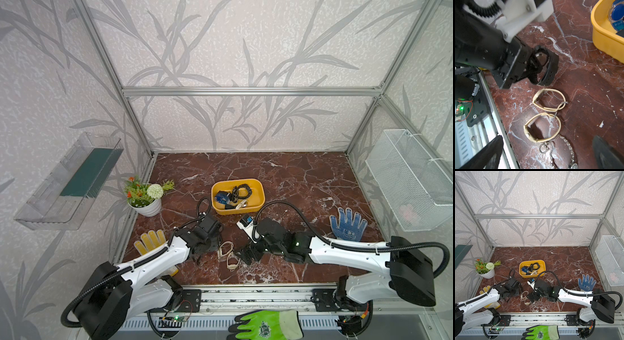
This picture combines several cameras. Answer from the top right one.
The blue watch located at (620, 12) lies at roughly 22 centimetres from the camera.
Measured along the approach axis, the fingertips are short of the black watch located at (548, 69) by 11 centimetres.
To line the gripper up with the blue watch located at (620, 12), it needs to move 16 centimetres right.
